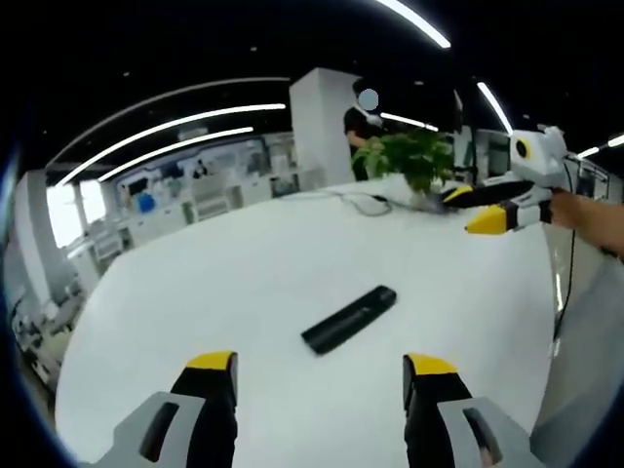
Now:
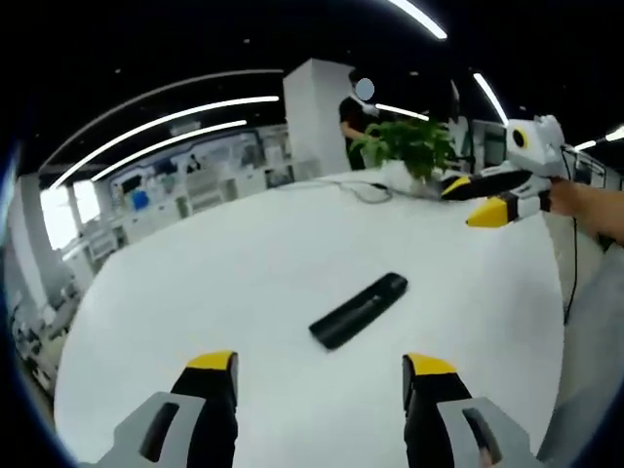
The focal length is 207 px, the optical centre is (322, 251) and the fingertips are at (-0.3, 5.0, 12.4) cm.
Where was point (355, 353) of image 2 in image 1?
[346, 359]
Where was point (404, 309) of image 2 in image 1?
[392, 320]
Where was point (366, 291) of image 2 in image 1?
[356, 302]
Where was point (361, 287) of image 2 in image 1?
[352, 298]
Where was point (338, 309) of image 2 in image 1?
[330, 318]
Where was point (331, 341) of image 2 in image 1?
[321, 347]
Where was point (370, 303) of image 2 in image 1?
[359, 314]
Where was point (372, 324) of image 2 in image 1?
[362, 333]
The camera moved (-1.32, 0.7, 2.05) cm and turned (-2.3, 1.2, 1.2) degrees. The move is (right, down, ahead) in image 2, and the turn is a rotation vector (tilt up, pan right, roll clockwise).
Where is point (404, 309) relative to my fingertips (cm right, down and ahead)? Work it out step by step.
Match in image 1: (392, 320)
Lens distortion: small
Without the rotation = (392, 320) rotated by (2.3, -1.2, -1.2) degrees = (388, 309)
Disparity in x = 388 − 404 = -16 px
Pixels from centre = 388 − 322 = 66 px
Depth = (focal length × move right − pixels from centre × move ahead) / disparity = (207 × (-1.32) − 66 × 2.05) / (-16) = (-273.24 − 135.3) / (-16) = -408.54 / (-16) = 25.5 cm
Right of the camera ≈ 10.9 cm
Down from the camera ≈ 7.7 cm
From the fingertips = (right, down, depth) − fingertips = (10.9, 7.7, 25.5) − (-0.3, 5.0, 12.4) = (11.2, 2.7, 13.1) cm
Would the fingertips close on that exact spot? no
